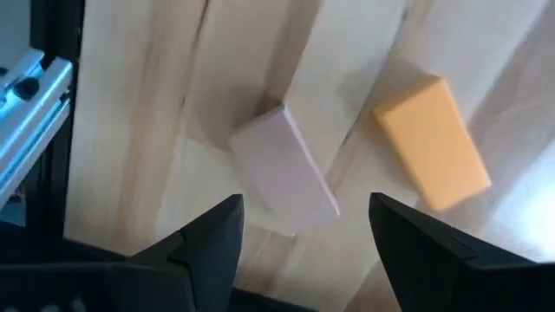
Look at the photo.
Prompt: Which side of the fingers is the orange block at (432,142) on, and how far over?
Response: right 6.0 centimeters

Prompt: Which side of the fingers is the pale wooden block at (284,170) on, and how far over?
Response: left 1.0 centimeters

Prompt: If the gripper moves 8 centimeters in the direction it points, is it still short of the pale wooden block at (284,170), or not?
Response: no

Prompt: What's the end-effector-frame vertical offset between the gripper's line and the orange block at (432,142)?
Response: up 1.6 centimeters

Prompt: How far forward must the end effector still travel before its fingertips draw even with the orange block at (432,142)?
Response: 3.0 centimeters

